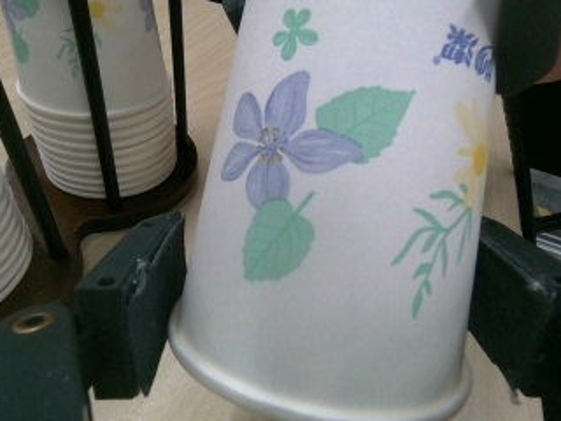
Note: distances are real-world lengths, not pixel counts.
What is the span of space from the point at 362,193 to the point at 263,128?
0.063 feet

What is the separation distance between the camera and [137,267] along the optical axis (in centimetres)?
7.0

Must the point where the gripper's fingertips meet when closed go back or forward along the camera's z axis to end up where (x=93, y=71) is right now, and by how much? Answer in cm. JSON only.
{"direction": "forward", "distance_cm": 3.6}

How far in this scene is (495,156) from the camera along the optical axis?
0.322 m

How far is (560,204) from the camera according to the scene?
136.2 cm

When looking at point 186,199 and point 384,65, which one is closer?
point 384,65

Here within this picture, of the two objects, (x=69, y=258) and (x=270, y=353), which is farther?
(x=69, y=258)

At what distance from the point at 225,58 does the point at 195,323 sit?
368 mm

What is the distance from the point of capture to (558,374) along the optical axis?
2.52 inches

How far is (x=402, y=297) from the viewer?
0.054m

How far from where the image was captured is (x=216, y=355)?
0.060 metres

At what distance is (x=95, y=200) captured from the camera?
0.202m

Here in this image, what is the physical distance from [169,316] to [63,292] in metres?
0.109

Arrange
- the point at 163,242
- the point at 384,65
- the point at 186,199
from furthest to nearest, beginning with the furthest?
the point at 186,199, the point at 163,242, the point at 384,65

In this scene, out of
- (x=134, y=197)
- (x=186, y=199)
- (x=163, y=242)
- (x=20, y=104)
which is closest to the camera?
(x=163, y=242)

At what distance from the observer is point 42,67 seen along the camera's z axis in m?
0.157

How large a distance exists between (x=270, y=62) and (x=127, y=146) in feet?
0.480

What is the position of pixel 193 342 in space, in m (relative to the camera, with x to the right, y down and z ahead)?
(-0.015, 0.023, 0.065)

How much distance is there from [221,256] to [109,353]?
2.6cm

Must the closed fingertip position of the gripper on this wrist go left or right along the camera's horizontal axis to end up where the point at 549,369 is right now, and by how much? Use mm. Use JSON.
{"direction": "right", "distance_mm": 37}

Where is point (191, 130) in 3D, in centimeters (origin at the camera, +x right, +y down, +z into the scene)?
(-6.6, -6.0, 28.4)

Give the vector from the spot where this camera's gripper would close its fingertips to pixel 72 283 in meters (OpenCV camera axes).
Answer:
(-0.101, 0.025, 0.055)

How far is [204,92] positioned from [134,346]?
296mm

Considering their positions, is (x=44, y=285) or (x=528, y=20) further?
(x=44, y=285)

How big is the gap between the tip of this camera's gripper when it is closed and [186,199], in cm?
13.3

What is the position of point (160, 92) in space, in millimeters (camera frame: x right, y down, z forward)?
(-61, -60, 191)

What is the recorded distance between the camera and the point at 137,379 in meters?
0.067
